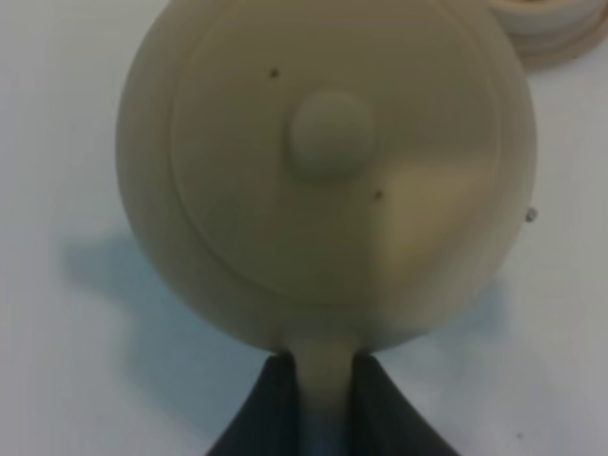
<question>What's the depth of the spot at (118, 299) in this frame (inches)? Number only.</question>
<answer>11.8</answer>
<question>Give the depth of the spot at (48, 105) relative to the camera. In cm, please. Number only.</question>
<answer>30.9</answer>
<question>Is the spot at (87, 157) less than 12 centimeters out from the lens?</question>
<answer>No.</answer>
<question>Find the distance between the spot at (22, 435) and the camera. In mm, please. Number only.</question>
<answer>336</answer>
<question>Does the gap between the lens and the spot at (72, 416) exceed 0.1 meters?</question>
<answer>Yes.</answer>
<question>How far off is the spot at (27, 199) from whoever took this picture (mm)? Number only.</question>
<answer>323</answer>
